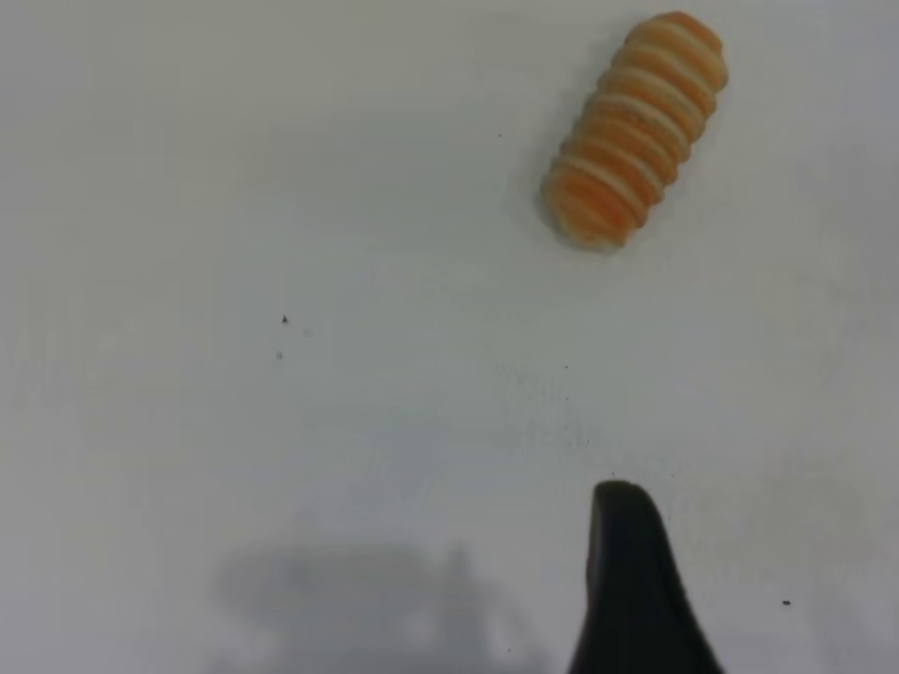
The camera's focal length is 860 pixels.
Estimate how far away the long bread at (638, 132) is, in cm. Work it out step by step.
Real span ≈ 6.5 cm
Edge pixels: (585, 101), (686, 161)
Span in pixels = sqrt((686 - 585)^2 + (161 - 101)^2) = 117 px
Depth = focal length * real span / span in pixels = 860 * 6.5 / 117 = 47.8 cm
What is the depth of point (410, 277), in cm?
48.0
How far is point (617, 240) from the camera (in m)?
0.471
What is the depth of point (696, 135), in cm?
49.2
